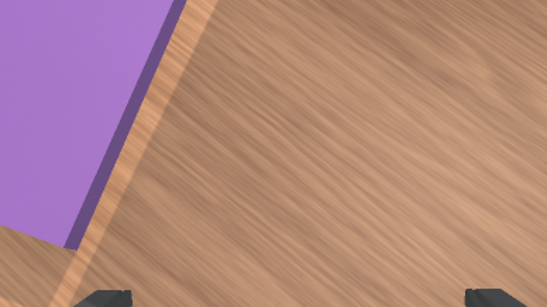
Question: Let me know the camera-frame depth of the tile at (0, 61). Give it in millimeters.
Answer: Relative to the camera, the tile at (0, 61) sits at a depth of 136 mm.

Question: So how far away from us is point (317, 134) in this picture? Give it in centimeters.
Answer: Along the camera's viewing axis, point (317, 134) is 13.9 cm out.

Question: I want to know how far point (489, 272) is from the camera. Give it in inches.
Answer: In camera coordinates, point (489, 272) has a depth of 5.1 in.

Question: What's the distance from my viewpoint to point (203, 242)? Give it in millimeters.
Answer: Point (203, 242) sits 133 mm from the camera.

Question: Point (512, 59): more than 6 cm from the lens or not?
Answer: yes

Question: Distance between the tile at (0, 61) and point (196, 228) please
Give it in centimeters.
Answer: The distance separating the tile at (0, 61) and point (196, 228) is roughly 6.3 cm.

